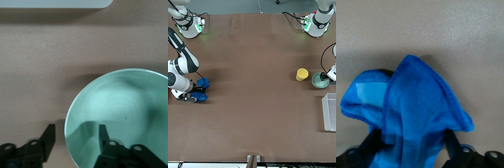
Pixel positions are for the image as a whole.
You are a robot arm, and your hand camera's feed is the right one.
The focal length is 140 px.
[request] How far apart are the fingertips and the cloth at 413,115?
[reply] I'd put it at 61 mm.
